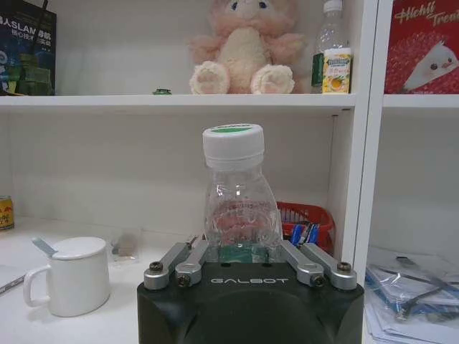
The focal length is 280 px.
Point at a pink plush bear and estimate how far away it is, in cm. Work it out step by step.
Position in the image: (241, 61)
Opposite edges: (191, 46), (304, 46)
Apparent size = 304 - 191 = 113 px
Actual size ≈ 23.7 cm
Distance = focal length * actual size / apparent size = 280 * 23.7 / 113 = 58.7 cm
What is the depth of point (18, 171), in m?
0.902
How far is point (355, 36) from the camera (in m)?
0.453
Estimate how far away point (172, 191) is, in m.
0.779
